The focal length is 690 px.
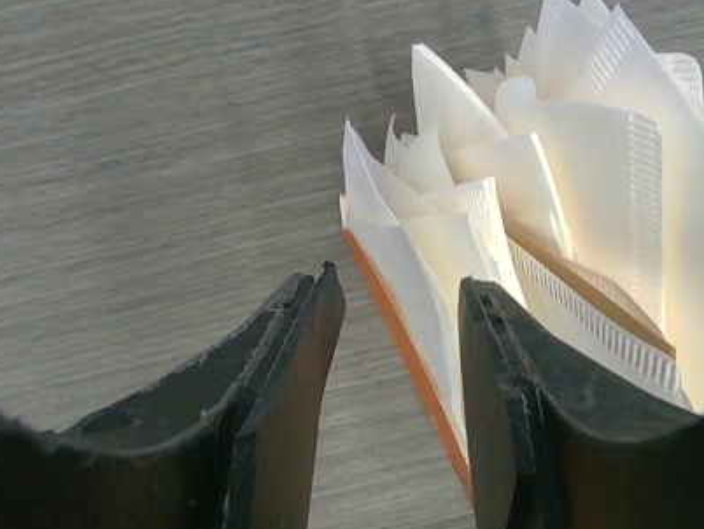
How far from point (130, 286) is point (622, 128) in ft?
0.674

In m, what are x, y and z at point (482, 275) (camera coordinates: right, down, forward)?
(0.032, 0.003, 0.165)

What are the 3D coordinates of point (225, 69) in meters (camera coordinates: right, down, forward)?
(-0.050, -0.078, 0.272)

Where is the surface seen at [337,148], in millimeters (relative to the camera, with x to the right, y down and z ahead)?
(-6, -47, 274)

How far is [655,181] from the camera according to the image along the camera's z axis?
5.35 inches

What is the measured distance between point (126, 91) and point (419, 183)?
0.140m

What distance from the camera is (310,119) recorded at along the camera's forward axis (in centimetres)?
27.4

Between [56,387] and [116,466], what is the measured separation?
26.1 cm

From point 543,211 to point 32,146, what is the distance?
0.209 metres

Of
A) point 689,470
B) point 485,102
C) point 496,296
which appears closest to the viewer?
point 689,470

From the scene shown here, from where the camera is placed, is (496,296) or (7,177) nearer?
(496,296)

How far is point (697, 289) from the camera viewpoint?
0.137 m

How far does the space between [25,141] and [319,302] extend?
0.625ft

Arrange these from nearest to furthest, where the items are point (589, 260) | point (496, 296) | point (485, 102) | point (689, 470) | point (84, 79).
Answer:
point (689, 470) < point (496, 296) < point (589, 260) < point (485, 102) < point (84, 79)

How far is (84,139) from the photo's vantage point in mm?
275

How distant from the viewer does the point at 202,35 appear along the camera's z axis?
27.1 centimetres

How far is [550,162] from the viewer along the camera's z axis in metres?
0.156

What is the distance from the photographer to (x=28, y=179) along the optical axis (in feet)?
0.908

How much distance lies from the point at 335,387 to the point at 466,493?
68 mm

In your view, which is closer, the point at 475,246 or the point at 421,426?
the point at 475,246

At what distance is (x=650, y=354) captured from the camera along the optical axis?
13.6 cm

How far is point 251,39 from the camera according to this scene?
271mm

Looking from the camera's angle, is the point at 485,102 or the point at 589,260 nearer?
the point at 589,260
